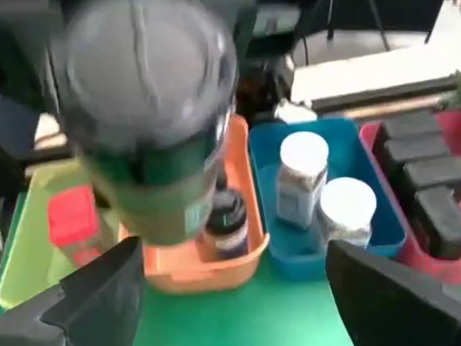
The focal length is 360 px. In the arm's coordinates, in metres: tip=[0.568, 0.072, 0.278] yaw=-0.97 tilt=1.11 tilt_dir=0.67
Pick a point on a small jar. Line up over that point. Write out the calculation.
Small jar: pixel (225, 229)
Where the gripper would land: below the image
Error right in the image ~ -0.015 m
Error up in the image ~ 0.137 m
Image right, in the arm's axes = (cos(yaw), sin(yaw)) = (cos(-0.97), sin(-0.97)) = (0.565, -0.825)
Image up, in the arm's axes = (-sin(yaw), cos(yaw)) = (0.825, 0.565)
Move = error right * image right + error up * image up = -0.015 * (0.565, -0.825) + 0.137 * (0.825, 0.565) = (0.105, 0.090) m
Goal = tip + move = (0.568, 0.072) + (0.105, 0.090) = (0.673, 0.162) m
Distance to move = sqrt(0.105**2 + 0.090**2) = 0.138 m
Lined up before moving (within 0.02 m)? 0.138 >= 0.02, so no
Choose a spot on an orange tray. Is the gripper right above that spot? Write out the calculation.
Orange tray: pixel (189, 275)
Where the gripper would land: below the image
Error right in the image ~ -0.053 m
Error up in the image ~ 0.114 m
Image right, in the arm's axes = (cos(yaw), sin(yaw)) = (cos(-0.97), sin(-0.97)) = (0.565, -0.825)
Image up, in the arm's axes = (-sin(yaw), cos(yaw)) = (0.825, 0.565)
Move = error right * image right + error up * image up = -0.053 * (0.565, -0.825) + 0.114 * (0.825, 0.565) = (0.064, 0.108) m
Goal = tip + move = (0.568, 0.072) + (0.064, 0.108) = (0.632, 0.180) m
Distance to move = sqrt(0.064**2 + 0.108**2) = 0.126 m
Lined up (within 0.02 m)? 0.126 >= 0.02, so no
